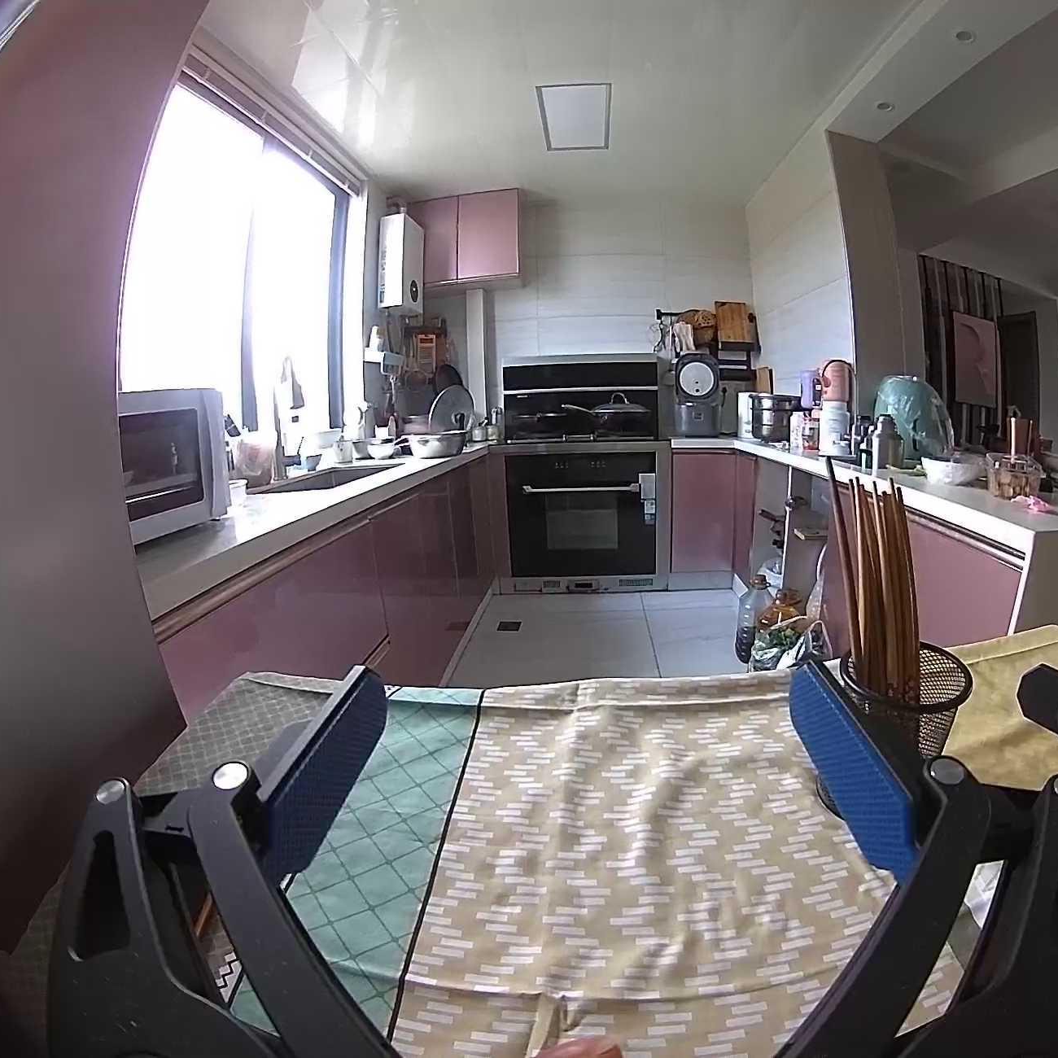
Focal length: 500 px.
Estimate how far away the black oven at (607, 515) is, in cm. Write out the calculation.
Actual size: about 82.0 cm
Edge pixels: (507, 517), (668, 515)
Size in pixels = sqrt((668 - 507)^2 + (517 - 515)^2) = 161 px
Distance from the camera = focal length * actual size / size in pixels = 500 * 82.0 / 161 = 254.7 cm
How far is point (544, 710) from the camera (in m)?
0.396
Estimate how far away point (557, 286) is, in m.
2.804
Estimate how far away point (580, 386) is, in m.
2.800
